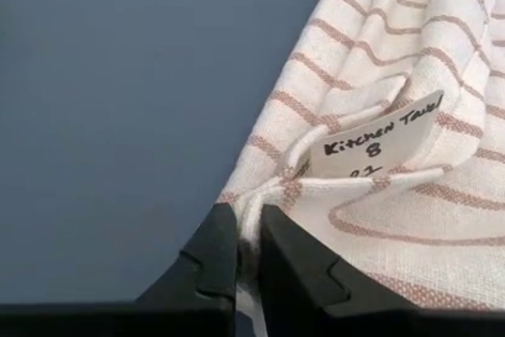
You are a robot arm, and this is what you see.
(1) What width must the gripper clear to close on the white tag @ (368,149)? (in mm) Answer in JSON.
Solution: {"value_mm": 19}
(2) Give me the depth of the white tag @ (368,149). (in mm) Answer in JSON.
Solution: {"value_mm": 146}
